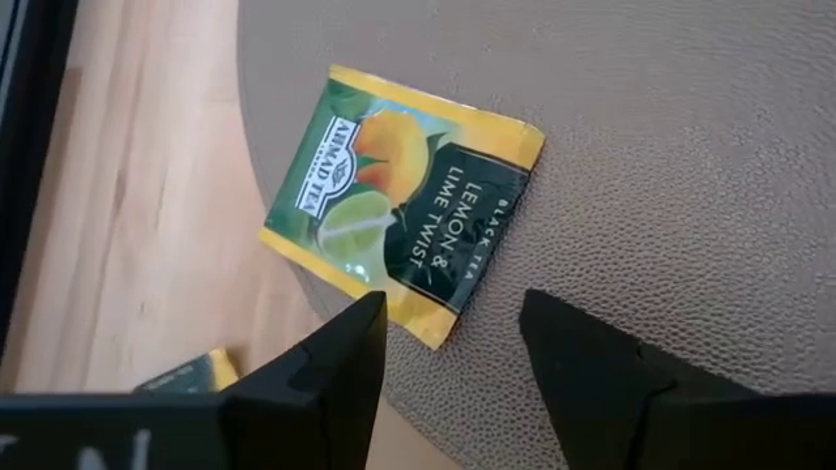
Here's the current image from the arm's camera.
To grasp the yellow tea sachet seen at (408, 176), the jaws have to slide left.
